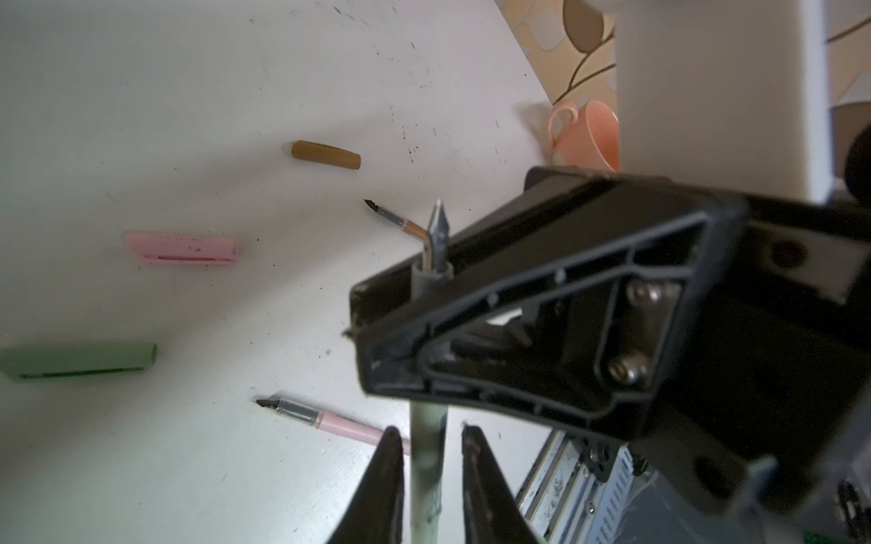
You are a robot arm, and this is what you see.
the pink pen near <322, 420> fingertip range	0.15 metres
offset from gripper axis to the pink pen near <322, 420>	0.08 metres to the left, 0.10 metres down
